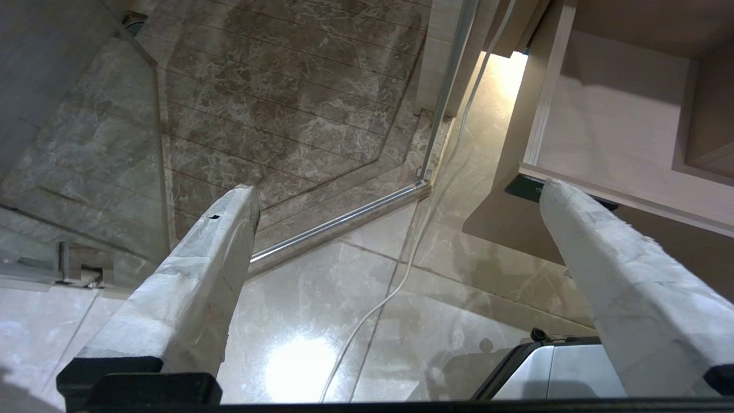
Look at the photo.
(1) Point (324, 104) or point (606, 16), farther from camera?
Solution: point (324, 104)
(2) How far are the shiny floor @ (344, 287) and point (558, 41) from each other? Roughly is fine.
Solution: ~19 inches
(3) Which is nearer to the camera, would you say: point (558, 41) or point (394, 370)?
Solution: point (558, 41)
(4) So how far away from us is the shiny floor @ (344, 287) in this picture? Roughly is fine.
Solution: ~27 inches
